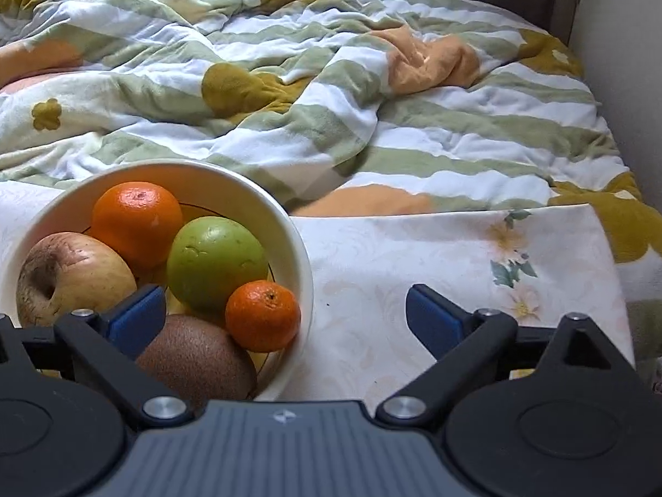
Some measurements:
Question: Between the kiwi seen at column 195, row 363 and the cream bowl seen at column 168, row 171, which is nearer the lens?
[A] the kiwi
[B] the cream bowl
Answer: [A] the kiwi

Question: Edge to edge, how wide is the small mandarin seen at column 262, row 315?
[A] 0.3 cm
[B] 1.6 cm
[C] 0.7 cm
[D] 3.5 cm
Answer: [D] 3.5 cm

Question: How far does the camera sit from the wrinkled apple seen at column 72, row 278?
[A] 32.2 cm
[B] 60.7 cm
[C] 17.1 cm
Answer: [C] 17.1 cm

Question: Estimate the distance between the camera and the green apple seen at column 217, row 264.
[A] 81.6 cm
[B] 39.9 cm
[C] 19.5 cm
Answer: [C] 19.5 cm

